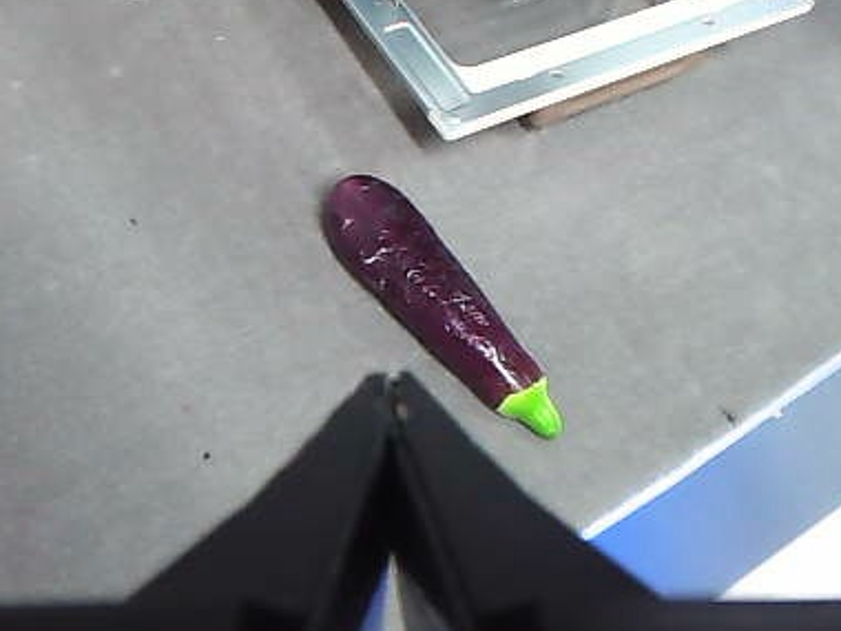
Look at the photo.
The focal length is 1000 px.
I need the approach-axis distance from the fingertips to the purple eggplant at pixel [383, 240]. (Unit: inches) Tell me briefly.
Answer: Roughly 14.3 in ahead of the tips.
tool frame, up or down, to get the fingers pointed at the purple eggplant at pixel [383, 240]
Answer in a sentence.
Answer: You'd move down.
